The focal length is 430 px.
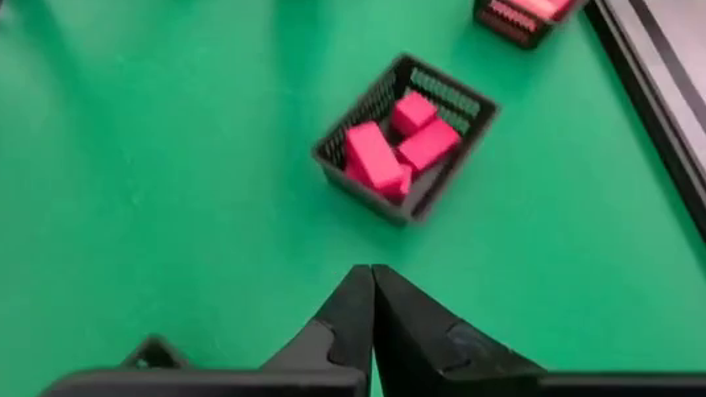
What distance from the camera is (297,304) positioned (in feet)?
1.152

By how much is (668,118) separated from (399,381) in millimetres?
517

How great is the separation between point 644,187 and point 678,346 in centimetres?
15.5

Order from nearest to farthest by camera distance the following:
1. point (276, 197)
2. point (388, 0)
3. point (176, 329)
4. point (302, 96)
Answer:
point (176, 329), point (276, 197), point (302, 96), point (388, 0)

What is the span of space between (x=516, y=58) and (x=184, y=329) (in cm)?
45.9

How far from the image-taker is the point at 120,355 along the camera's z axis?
0.316 meters

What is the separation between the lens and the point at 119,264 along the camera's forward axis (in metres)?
0.350

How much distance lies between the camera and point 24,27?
1.532ft

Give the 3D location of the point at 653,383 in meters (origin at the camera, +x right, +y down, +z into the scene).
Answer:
(0.024, 0.015, 0.035)

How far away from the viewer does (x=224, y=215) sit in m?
0.382

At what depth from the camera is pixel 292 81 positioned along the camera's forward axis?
1.525 ft

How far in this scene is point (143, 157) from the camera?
0.402 meters

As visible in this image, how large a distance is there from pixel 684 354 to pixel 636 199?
14.6cm

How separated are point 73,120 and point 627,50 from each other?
0.611 meters

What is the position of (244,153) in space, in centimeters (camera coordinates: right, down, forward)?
(-10.7, -4.4, 41.5)

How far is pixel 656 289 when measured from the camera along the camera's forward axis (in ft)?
1.280

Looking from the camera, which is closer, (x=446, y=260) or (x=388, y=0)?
(x=446, y=260)

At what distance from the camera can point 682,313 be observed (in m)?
0.381

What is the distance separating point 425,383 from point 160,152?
404mm

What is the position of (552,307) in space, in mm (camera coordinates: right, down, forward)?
(170, 94, 372)

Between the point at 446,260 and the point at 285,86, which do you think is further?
the point at 285,86

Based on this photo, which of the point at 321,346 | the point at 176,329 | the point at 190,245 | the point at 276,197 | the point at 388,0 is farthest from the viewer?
the point at 388,0

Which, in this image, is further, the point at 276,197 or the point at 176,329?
the point at 276,197
